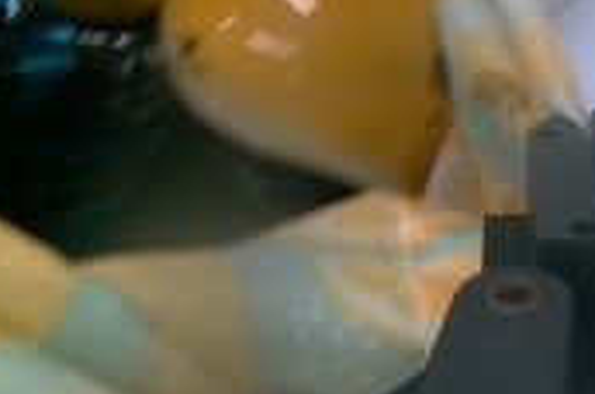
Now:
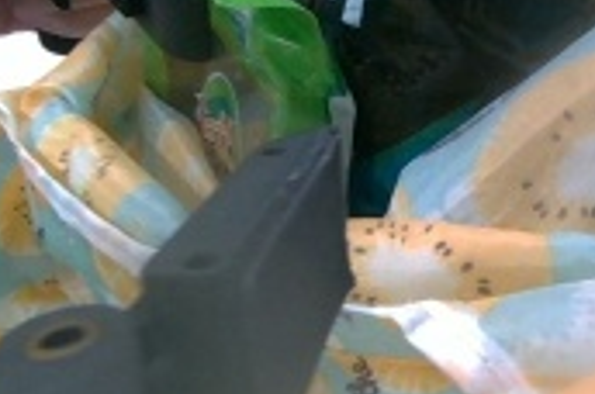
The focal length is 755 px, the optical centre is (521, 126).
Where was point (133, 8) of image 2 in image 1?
out of view
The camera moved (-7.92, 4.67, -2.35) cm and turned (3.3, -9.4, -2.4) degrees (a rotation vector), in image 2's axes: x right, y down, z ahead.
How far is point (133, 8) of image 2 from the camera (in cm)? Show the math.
In image 1: out of view, so can't triangulate
Depth by eye ≈ 20.2 cm
